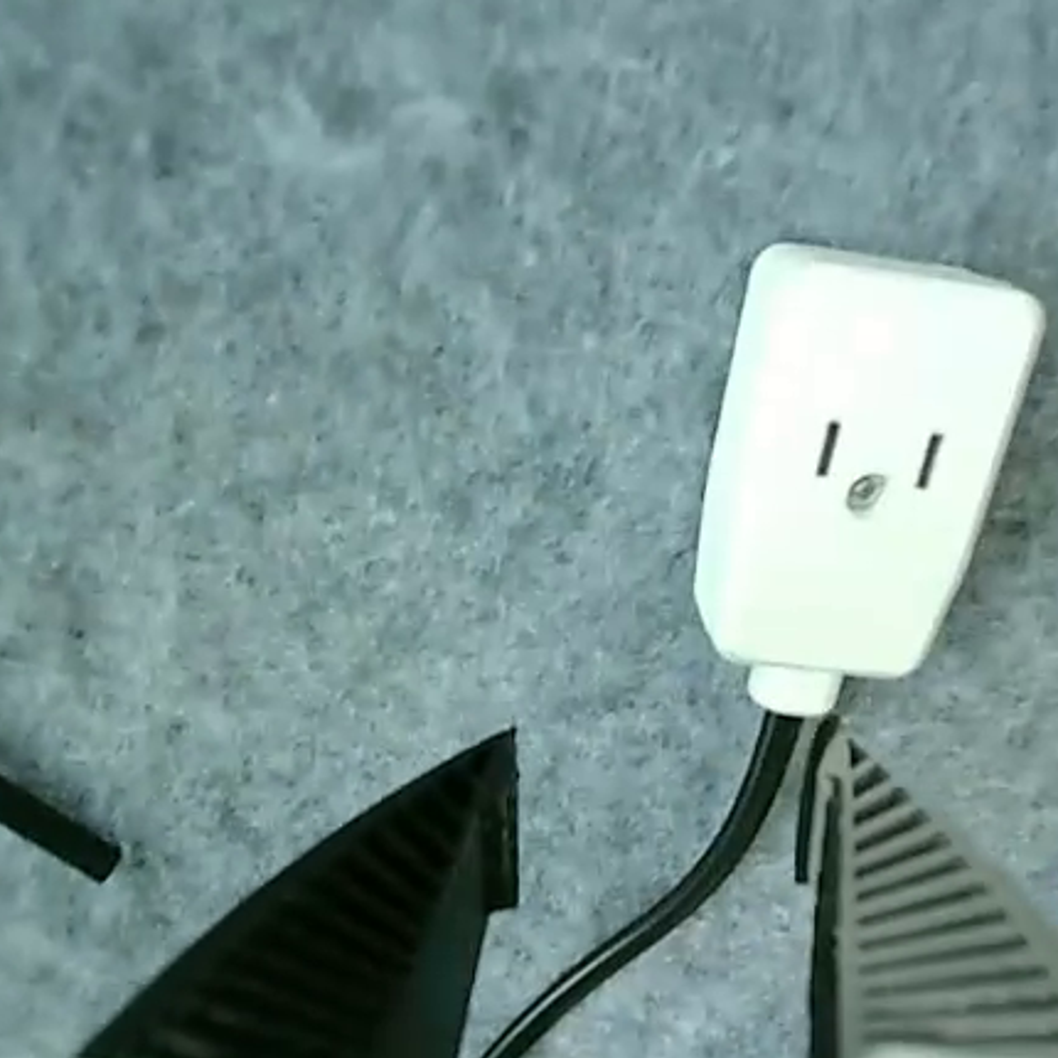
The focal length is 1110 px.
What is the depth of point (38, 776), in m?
0.161
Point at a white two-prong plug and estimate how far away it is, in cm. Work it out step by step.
Pixel: (882, 527)
Edges: (805, 713), (904, 264)
Apparent size = sqrt((904 - 805)^2 + (713 - 264)^2) = 460 px
Physical size ≈ 6.0 cm
Depth = focal length * physical size / apparent size = 1110 * 6.0 / 460 = 14.5 cm
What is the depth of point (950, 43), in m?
0.125
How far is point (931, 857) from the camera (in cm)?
10.5
